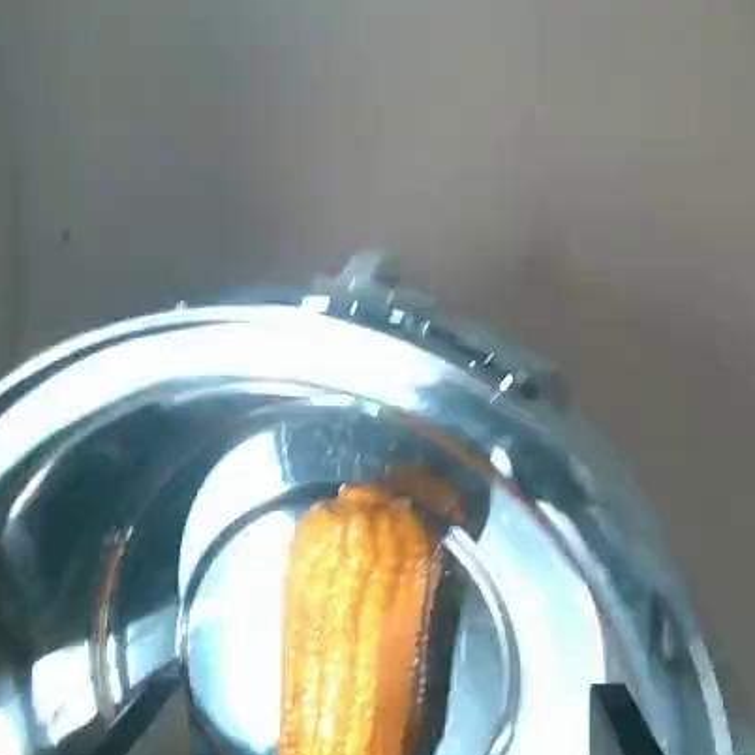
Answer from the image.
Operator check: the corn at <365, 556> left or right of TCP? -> left
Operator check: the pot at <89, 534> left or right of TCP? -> left
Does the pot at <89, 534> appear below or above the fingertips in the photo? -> above
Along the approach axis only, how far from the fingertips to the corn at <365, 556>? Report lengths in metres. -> 0.067m
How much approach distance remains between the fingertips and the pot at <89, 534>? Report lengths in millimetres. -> 106mm
